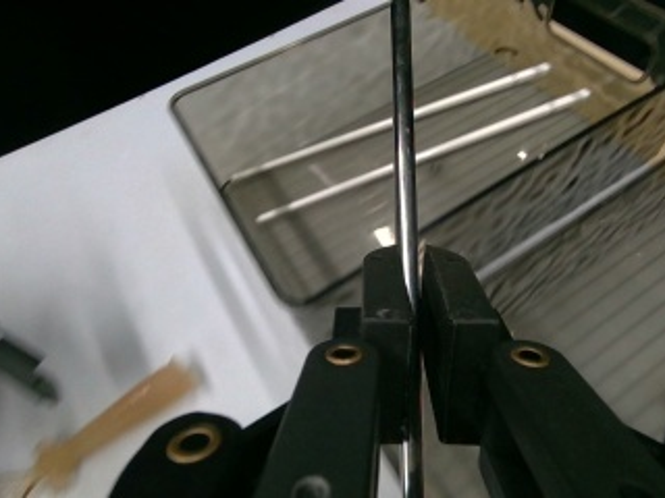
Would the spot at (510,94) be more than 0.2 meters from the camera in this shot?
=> Yep.
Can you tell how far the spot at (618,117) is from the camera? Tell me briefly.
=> Seen from the camera, the spot at (618,117) lies at a depth of 0.203 meters.
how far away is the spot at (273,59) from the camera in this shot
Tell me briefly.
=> The distance from the camera to the spot at (273,59) is 0.267 meters.
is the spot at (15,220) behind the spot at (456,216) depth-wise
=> Yep.
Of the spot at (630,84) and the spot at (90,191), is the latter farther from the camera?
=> Yep.
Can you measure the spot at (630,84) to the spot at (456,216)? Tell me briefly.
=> The 3D distance between the spot at (630,84) and the spot at (456,216) comes to 0.188 meters.
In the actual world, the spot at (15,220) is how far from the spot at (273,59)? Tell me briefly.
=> As the crow flies, the spot at (15,220) to the spot at (273,59) is 0.220 meters.
